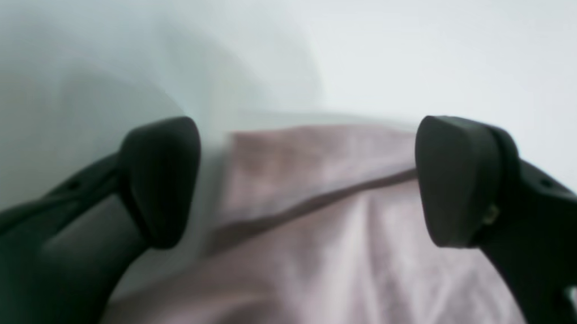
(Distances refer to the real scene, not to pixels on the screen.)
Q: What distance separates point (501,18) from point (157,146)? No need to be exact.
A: 29 cm
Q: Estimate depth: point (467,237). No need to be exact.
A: 7 cm
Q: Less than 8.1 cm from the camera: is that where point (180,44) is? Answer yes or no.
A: no
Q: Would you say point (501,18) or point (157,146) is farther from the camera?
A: point (501,18)
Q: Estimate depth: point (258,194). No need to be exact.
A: 14 cm
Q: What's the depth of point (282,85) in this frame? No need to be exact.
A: 15 cm
